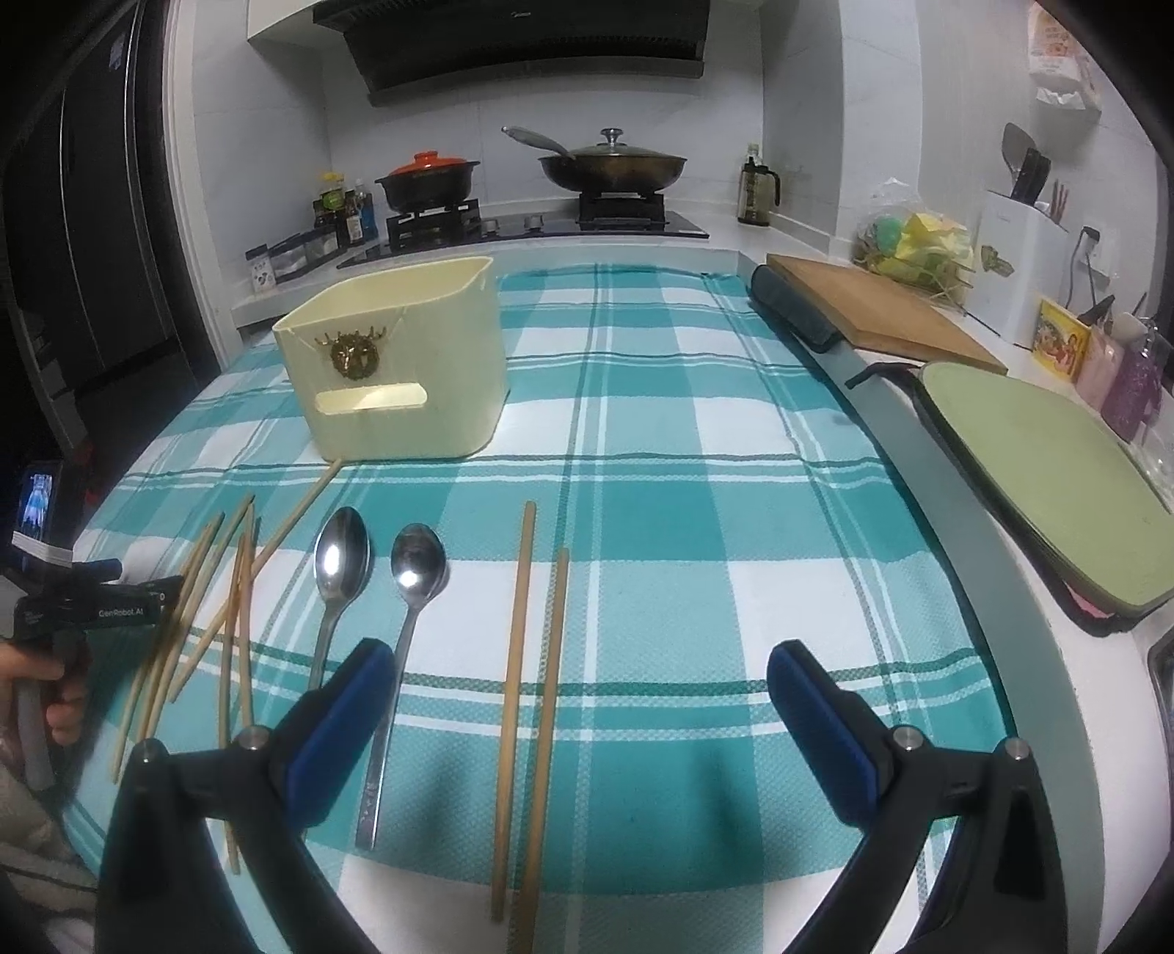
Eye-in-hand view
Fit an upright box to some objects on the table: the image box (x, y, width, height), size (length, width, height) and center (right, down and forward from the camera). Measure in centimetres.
metal spoon: [309, 507, 62, 183]; [10.6, 3.3, 2.4]; [-14.2, 6.3, 22.0] cm

